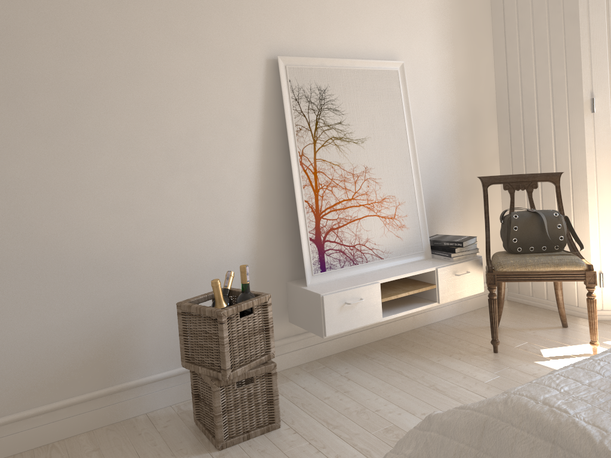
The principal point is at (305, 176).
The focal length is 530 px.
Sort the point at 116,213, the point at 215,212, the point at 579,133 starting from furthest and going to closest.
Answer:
the point at 579,133 → the point at 215,212 → the point at 116,213

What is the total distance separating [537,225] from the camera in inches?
110

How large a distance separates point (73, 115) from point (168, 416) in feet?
4.46

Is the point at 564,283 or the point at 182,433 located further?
the point at 564,283

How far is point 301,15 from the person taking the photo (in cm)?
278

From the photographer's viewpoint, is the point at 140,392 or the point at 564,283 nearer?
the point at 140,392

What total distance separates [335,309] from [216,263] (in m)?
0.60

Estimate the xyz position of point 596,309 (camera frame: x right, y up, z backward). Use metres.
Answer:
(1.45, -0.66, -2.62)

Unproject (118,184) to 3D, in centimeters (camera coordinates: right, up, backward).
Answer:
(-82, -4, -230)

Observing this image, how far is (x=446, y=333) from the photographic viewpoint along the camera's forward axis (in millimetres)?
3074

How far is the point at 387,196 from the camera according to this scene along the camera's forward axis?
2.94 metres

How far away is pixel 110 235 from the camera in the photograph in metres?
2.28

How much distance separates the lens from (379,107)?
2989 mm

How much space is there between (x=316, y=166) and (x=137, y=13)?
1.12m

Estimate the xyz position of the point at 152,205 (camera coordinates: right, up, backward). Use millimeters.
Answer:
(-689, -133, -2371)

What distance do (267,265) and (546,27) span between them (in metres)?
2.23

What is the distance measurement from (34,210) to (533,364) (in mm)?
2382

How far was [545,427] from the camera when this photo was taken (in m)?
1.11

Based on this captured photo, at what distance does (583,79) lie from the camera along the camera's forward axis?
3.07 metres

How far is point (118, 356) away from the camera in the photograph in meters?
2.29

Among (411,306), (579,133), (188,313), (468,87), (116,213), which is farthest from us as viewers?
(468,87)

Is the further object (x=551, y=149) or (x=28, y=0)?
(x=551, y=149)

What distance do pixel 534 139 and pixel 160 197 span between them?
2.36 metres
